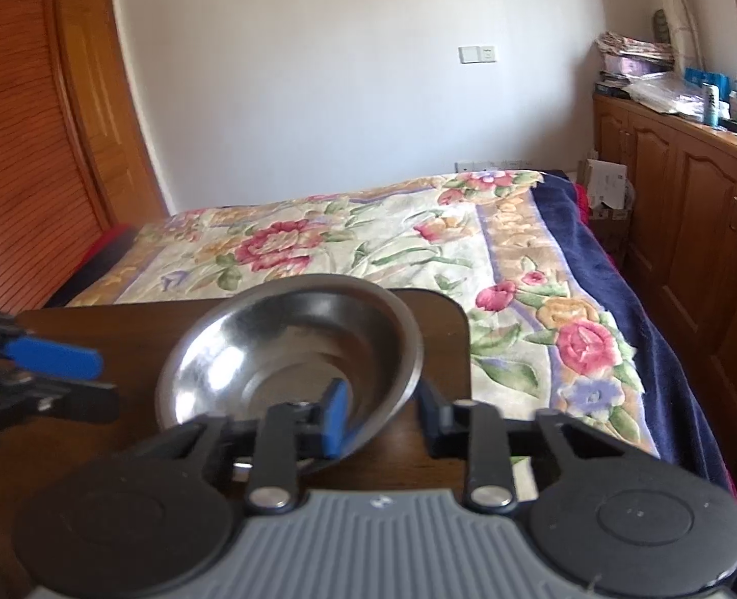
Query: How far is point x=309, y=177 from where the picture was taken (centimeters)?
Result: 192.2 cm
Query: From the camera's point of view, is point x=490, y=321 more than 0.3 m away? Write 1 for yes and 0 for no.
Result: 1
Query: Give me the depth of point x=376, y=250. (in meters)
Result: 0.865 m
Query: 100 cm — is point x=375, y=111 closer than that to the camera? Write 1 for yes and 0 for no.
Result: 0
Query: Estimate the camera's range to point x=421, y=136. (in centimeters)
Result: 172.1 cm
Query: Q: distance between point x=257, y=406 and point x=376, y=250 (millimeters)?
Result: 710 mm
